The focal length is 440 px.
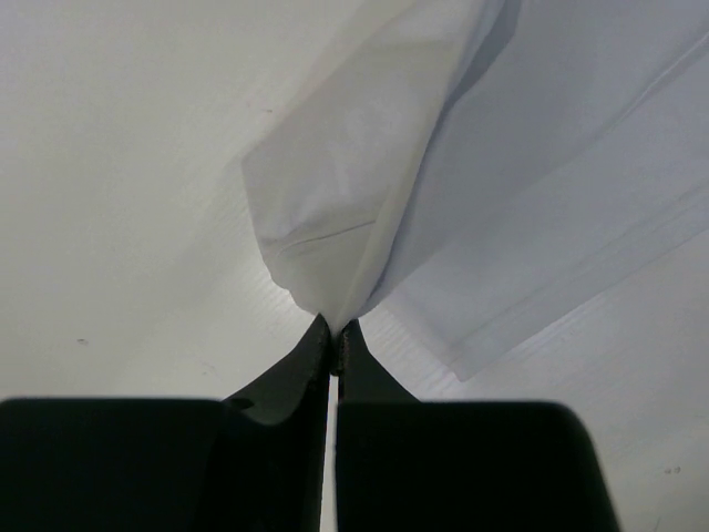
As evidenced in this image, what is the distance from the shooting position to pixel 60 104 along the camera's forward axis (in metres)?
0.27

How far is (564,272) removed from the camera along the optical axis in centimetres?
24.2

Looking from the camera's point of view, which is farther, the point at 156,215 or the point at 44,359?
the point at 44,359

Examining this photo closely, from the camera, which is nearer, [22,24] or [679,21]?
[679,21]

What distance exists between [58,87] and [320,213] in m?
0.18

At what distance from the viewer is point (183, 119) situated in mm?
255

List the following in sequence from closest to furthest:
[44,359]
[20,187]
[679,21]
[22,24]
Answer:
1. [679,21]
2. [22,24]
3. [20,187]
4. [44,359]

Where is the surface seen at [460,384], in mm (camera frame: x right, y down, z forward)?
(67, 72, 275)

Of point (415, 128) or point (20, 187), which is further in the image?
point (20, 187)

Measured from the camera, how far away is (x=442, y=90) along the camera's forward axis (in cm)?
22.1

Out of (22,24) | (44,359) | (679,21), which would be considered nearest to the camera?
(679,21)

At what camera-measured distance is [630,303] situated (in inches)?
9.61

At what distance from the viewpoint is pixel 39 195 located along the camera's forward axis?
0.934 feet

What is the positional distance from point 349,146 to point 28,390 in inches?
12.28

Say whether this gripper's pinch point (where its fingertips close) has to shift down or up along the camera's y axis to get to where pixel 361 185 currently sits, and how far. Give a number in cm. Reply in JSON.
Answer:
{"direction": "up", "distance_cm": 6.4}

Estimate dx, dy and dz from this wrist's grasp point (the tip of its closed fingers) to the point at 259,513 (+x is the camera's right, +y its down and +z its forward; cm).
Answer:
(-0.5, 1.1, -10.1)

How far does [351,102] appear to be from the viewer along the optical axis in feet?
0.77

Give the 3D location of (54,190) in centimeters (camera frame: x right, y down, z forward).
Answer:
(-19.6, -5.2, 28.2)

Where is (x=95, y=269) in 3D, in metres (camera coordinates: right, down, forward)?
(-0.176, 0.000, 0.293)

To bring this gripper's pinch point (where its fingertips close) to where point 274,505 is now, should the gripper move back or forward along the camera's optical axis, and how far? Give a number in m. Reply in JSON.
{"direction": "back", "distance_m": 0.094}

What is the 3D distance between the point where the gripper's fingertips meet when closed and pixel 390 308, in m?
0.12

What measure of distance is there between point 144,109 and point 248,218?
0.09 m

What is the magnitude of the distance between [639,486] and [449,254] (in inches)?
7.76

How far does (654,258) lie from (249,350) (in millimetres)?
248

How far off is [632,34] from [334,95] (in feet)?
0.48

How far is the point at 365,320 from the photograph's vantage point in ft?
0.90

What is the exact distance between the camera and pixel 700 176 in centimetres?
21.8
